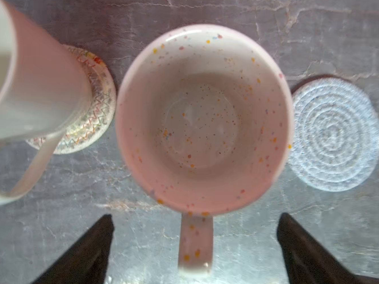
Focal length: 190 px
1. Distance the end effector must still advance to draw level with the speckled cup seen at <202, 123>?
Depth-wise, along the approach, the speckled cup seen at <202, 123> lies in front of the fingers by 10.2 centimeters.
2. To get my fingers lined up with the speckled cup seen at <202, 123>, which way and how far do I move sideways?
Measured sideways from the fingers, the position of the speckled cup seen at <202, 123> is 0.7 centimeters right.
